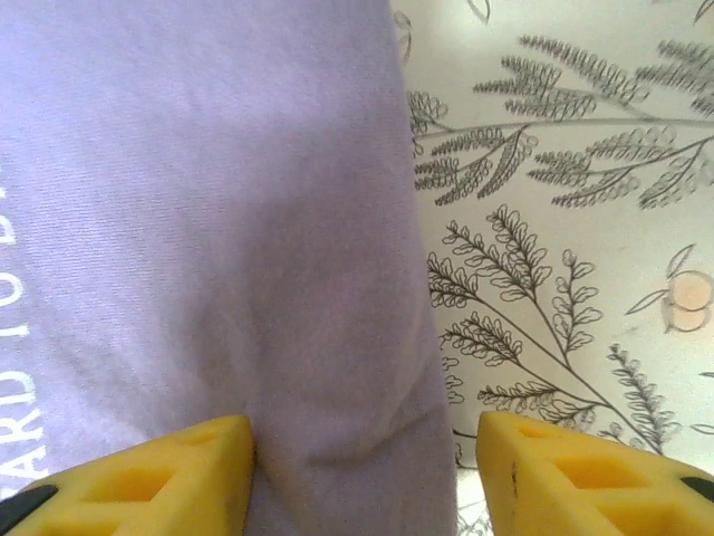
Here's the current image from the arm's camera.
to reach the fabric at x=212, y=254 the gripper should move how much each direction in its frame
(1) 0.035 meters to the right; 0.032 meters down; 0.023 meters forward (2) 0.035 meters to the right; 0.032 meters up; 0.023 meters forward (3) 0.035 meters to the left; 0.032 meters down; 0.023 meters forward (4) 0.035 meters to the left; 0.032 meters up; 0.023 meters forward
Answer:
4
